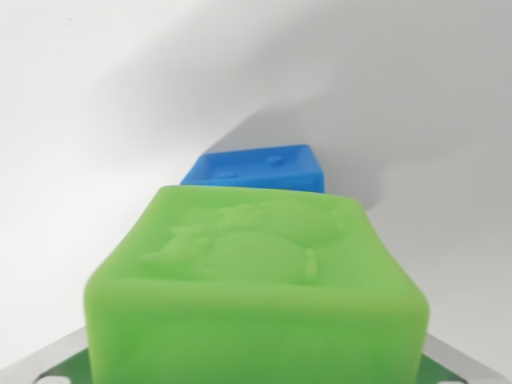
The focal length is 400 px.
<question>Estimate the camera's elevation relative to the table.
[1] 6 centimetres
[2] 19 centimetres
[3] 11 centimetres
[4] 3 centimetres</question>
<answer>2</answer>
